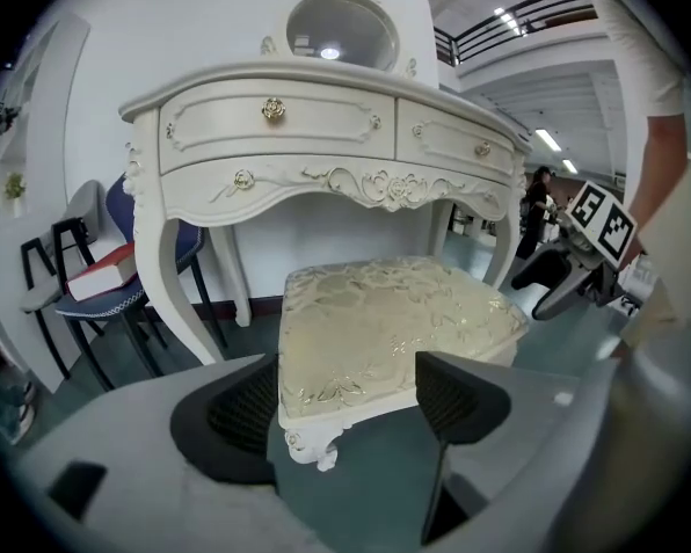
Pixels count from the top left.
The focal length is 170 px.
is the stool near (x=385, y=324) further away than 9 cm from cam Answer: Yes.
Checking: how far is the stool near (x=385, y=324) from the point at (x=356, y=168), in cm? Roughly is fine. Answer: 24 cm.
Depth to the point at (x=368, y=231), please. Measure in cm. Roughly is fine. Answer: 75 cm.
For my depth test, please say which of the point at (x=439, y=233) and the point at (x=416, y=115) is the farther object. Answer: The point at (x=439, y=233).
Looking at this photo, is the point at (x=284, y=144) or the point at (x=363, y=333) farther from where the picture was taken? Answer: The point at (x=284, y=144).
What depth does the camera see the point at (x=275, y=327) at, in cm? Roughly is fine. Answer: 76 cm.
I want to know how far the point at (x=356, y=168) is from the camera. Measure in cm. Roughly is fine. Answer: 25 cm.
